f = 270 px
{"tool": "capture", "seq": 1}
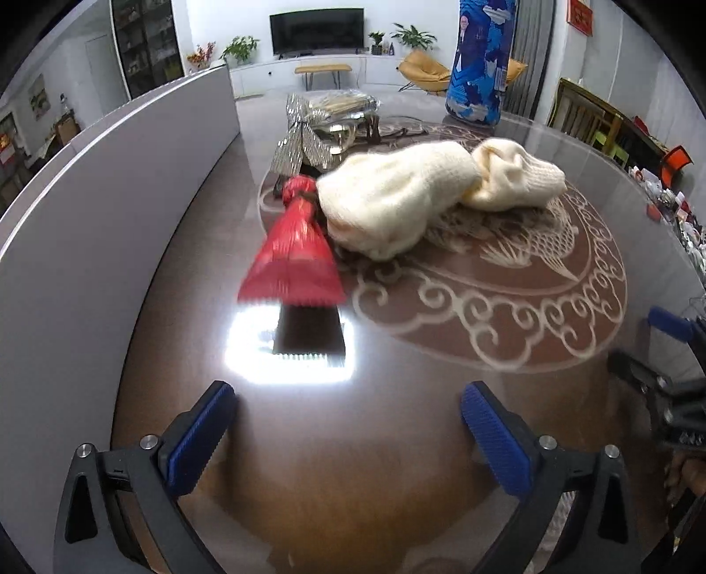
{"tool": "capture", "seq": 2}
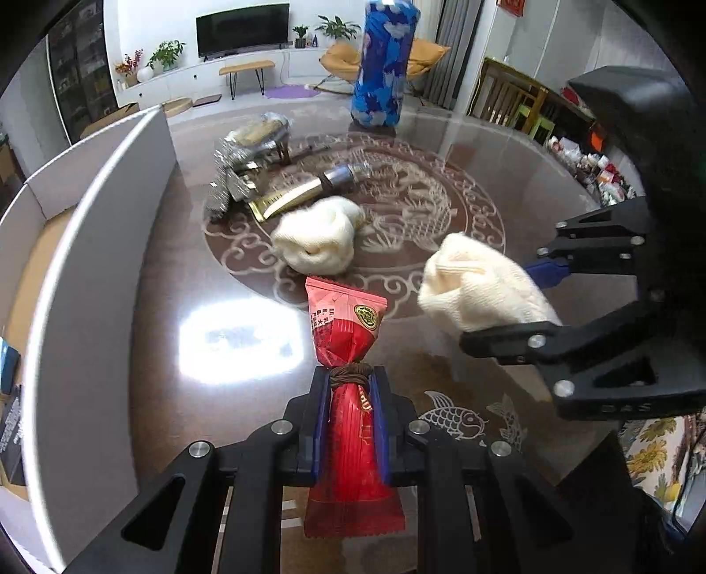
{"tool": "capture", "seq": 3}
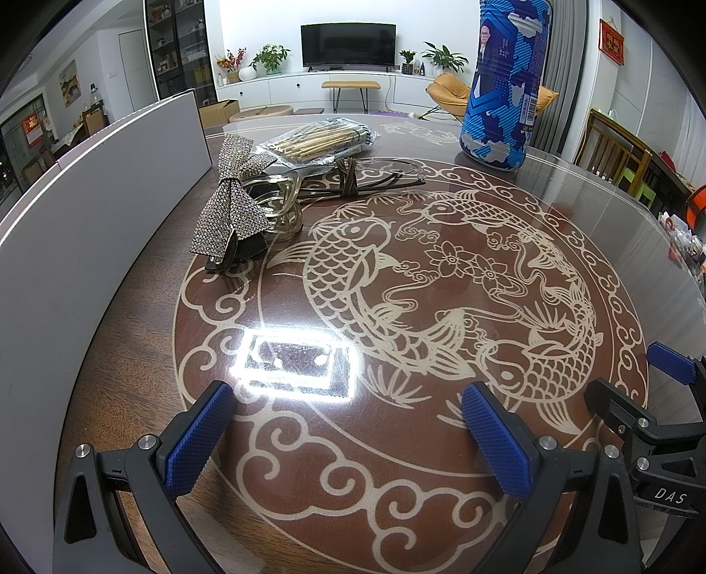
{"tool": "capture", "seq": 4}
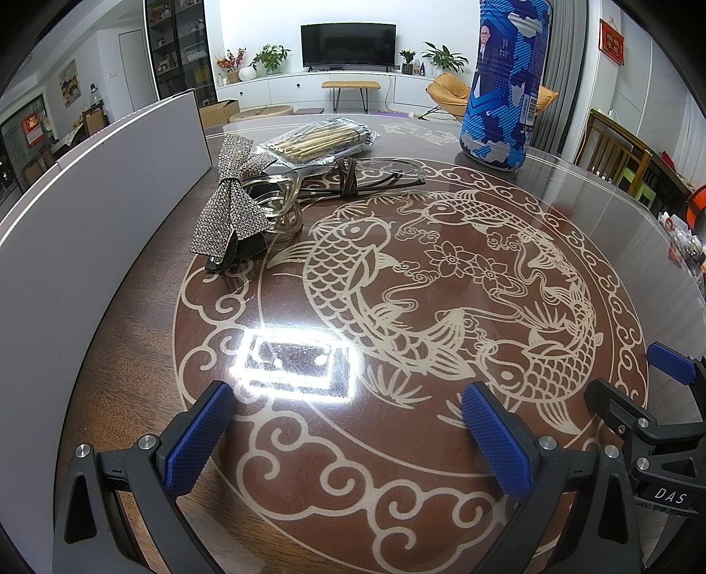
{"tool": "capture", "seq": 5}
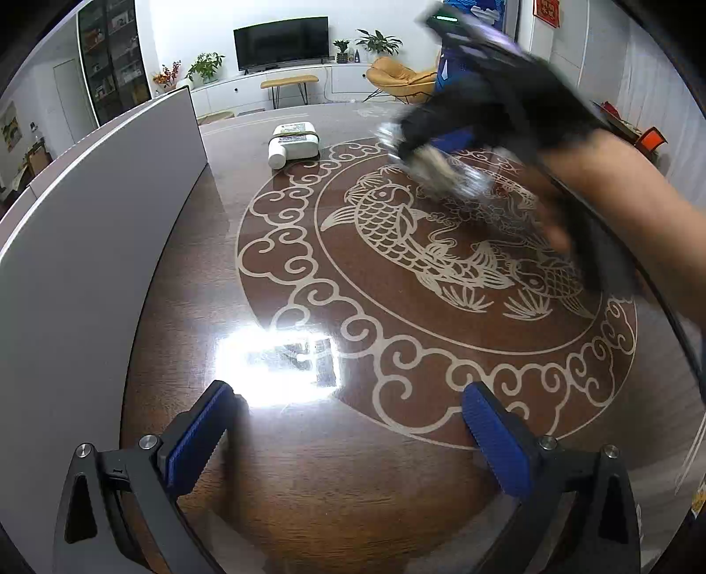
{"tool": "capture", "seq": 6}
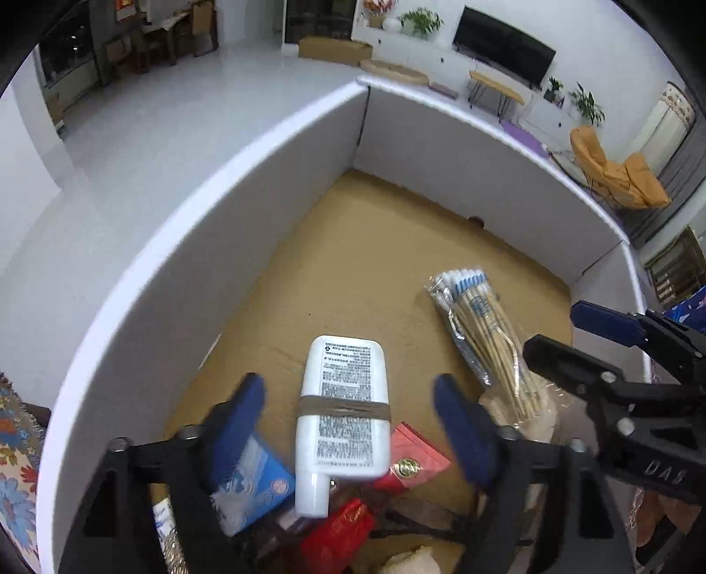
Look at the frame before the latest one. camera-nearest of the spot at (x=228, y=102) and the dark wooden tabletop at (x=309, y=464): The dark wooden tabletop at (x=309, y=464).
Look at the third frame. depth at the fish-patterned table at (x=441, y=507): 90 mm.
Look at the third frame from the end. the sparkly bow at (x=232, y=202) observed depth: 143 mm.
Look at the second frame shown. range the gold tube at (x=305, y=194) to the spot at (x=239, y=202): 79 mm.
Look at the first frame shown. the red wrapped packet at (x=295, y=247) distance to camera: 121 mm.
